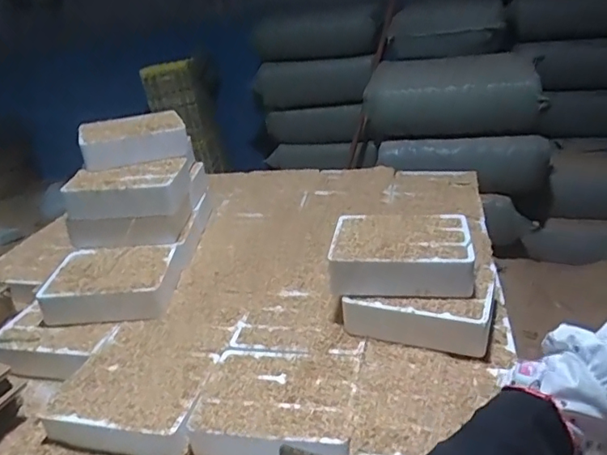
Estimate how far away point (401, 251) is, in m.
0.91
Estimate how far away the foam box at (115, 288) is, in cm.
110.9
